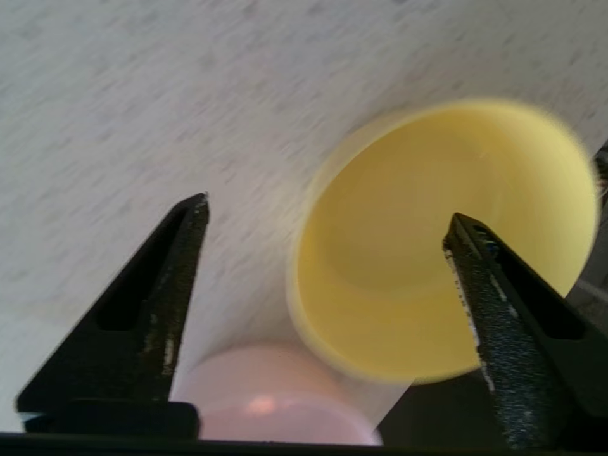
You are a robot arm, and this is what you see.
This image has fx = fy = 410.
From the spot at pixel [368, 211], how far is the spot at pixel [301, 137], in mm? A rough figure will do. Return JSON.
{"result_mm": 49}

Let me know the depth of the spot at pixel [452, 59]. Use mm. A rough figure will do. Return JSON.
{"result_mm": 175}

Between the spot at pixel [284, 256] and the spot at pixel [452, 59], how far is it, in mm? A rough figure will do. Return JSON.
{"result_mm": 113}

